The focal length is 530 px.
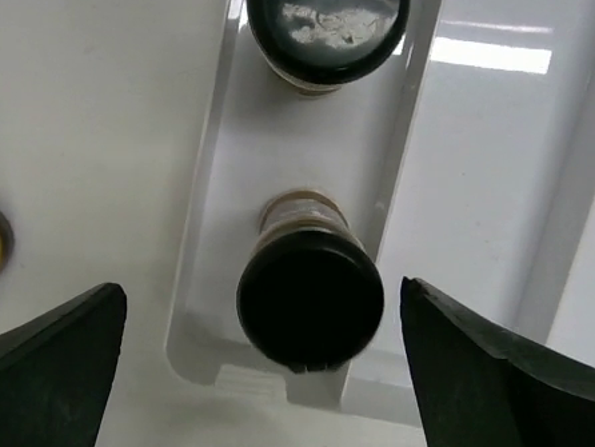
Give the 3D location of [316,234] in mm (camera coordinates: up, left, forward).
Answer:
(-3, -5, 143)

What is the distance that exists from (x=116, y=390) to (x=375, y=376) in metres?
0.130

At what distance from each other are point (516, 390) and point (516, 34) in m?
0.195

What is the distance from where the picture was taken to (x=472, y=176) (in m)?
0.241

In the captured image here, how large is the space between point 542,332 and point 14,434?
234 mm

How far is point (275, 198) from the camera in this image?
0.239m

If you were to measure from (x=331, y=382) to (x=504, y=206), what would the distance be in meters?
0.119

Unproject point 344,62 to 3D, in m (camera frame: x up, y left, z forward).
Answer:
(0.039, -0.011, 0.128)

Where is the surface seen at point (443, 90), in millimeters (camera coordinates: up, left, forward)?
(59, -64, 233)

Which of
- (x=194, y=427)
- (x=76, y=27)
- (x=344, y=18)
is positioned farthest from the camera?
(x=194, y=427)

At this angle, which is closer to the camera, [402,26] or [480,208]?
[402,26]

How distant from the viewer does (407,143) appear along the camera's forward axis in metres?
0.234

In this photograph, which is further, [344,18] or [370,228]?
[370,228]

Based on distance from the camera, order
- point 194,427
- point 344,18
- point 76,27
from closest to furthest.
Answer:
1. point 344,18
2. point 76,27
3. point 194,427

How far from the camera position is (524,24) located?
0.748 feet

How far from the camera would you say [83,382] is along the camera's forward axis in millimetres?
116

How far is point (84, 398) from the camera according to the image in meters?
0.117

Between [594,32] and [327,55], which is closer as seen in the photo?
[327,55]

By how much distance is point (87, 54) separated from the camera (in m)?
0.228

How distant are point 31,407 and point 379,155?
0.179 m

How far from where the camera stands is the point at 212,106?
0.234 m

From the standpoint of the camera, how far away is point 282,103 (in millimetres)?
233

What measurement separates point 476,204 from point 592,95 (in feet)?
0.224
